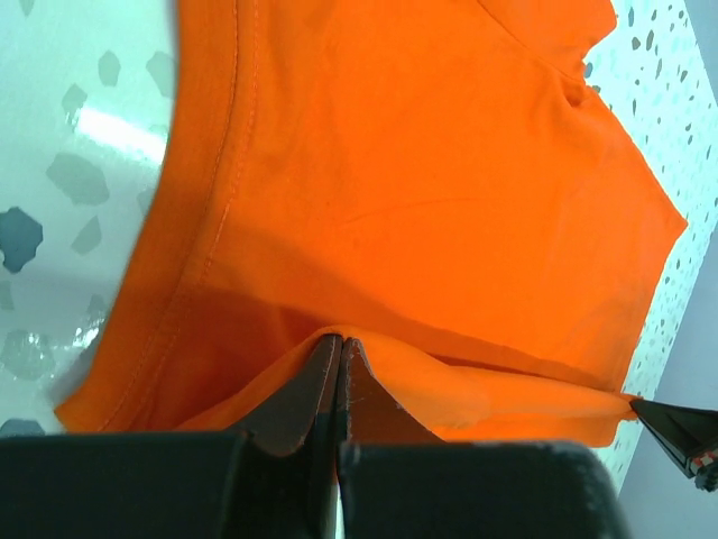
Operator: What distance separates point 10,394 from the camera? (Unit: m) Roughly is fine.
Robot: 0.15 meters.
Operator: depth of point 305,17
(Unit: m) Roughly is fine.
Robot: 0.19 meters.
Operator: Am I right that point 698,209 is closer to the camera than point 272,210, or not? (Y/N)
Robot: N.
